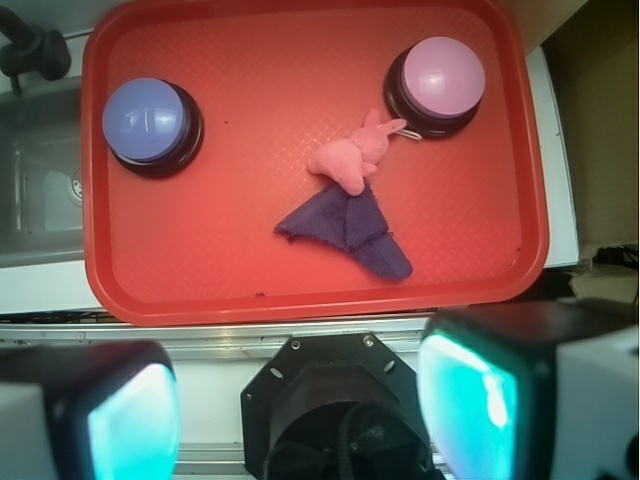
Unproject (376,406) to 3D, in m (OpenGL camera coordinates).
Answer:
(0.046, -0.102, -0.205)

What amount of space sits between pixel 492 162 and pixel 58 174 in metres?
0.407

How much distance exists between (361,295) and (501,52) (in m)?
0.273

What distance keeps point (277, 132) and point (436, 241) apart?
6.83 inches

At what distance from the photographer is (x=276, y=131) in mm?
296

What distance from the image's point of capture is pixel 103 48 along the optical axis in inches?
11.48

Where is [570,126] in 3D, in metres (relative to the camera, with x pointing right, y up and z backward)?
(0.267, 0.118, -0.306)

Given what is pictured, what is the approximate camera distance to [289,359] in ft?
0.883

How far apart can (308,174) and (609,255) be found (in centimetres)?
29.4

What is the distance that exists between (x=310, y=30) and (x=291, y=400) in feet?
1.058

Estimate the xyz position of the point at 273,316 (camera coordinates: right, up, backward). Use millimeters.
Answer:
(-26, -61, -280)

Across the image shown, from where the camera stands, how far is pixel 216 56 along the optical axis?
11.75 inches

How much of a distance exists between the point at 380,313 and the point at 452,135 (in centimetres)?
17.6

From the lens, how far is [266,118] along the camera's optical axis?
11.68 inches

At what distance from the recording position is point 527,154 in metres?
0.292

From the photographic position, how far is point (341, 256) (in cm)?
29.2

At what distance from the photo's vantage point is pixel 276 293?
0.291m

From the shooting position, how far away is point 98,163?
28.5 cm
